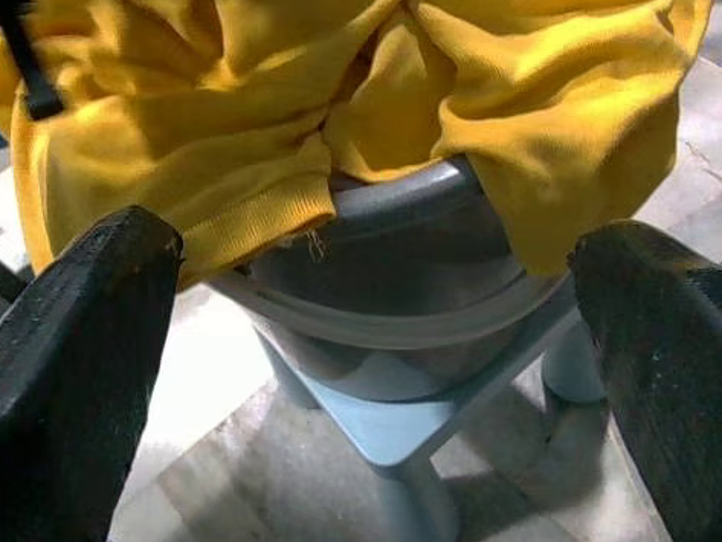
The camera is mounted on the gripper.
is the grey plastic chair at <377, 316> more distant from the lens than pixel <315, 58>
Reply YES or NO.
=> YES
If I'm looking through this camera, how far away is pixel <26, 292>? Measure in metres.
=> 0.072 m
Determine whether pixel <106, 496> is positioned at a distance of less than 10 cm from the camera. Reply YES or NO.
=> YES
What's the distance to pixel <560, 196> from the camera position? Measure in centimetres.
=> 22.2 cm
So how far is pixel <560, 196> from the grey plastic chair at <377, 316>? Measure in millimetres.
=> 98 mm
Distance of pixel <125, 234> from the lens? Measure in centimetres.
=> 8.7 cm
